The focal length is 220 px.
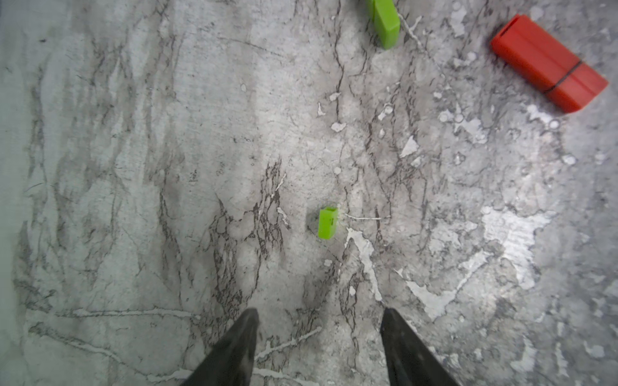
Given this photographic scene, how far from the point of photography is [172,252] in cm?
17.2

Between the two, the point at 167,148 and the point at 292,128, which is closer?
the point at 292,128

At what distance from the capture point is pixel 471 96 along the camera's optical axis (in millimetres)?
125

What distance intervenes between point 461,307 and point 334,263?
0.262 feet

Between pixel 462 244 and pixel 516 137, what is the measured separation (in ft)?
0.208

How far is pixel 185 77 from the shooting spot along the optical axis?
0.533ft

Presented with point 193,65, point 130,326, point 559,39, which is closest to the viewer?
point 559,39

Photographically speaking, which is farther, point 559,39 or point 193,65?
point 193,65

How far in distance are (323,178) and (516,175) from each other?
0.110 metres

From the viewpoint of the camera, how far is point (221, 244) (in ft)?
0.535

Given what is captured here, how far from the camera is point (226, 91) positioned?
15.6cm

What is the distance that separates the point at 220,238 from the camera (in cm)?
16.3

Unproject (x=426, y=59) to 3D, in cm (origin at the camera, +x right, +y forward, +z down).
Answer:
(6.6, 12.9, -7.7)

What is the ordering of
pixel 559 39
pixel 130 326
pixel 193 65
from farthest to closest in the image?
pixel 130 326 > pixel 193 65 > pixel 559 39

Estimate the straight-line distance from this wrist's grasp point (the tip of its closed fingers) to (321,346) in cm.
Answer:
7.3

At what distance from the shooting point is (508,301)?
125 millimetres

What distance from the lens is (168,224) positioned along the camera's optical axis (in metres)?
0.172

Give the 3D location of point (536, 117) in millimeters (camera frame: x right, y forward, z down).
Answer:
(122, 119, -41)

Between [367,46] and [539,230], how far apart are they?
5.57 inches

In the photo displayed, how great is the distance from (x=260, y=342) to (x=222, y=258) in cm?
6.5

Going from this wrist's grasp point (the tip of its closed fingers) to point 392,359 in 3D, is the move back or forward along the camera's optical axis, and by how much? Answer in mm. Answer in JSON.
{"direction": "back", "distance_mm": 29}

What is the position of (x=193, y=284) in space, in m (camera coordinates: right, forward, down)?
(-0.096, 0.169, 0.065)

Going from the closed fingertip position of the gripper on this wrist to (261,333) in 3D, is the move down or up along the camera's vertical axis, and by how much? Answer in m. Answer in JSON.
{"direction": "down", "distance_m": 0.044}

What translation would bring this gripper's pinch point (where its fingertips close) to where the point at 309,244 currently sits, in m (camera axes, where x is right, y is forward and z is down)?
(-0.004, 0.054, -0.019)

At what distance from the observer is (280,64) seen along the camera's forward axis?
147mm

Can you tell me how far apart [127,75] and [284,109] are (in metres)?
0.136

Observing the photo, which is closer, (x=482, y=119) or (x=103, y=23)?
(x=482, y=119)
